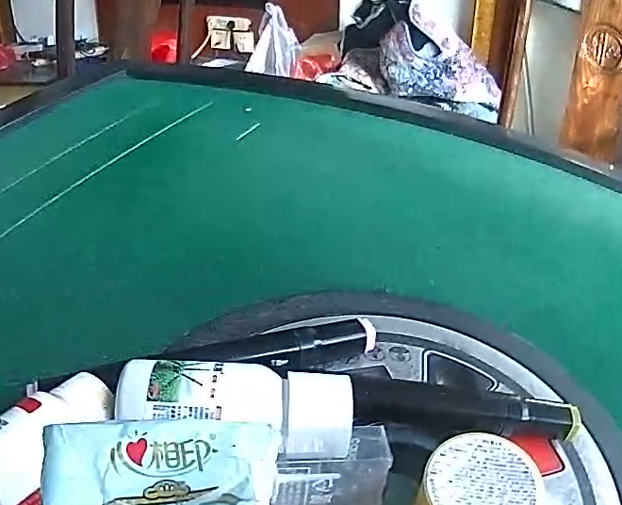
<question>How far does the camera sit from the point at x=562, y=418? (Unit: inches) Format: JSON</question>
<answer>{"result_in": 8.6}</answer>
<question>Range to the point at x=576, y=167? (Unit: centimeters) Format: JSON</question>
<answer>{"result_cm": 50.7}</answer>
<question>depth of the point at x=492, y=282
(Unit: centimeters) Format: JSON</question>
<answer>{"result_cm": 32.6}</answer>
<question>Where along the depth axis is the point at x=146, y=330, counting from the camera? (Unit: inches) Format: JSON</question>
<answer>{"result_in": 10.1}</answer>
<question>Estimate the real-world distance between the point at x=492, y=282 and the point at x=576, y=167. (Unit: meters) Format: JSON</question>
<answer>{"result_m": 0.255}</answer>
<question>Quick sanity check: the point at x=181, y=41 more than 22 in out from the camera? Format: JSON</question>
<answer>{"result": true}</answer>
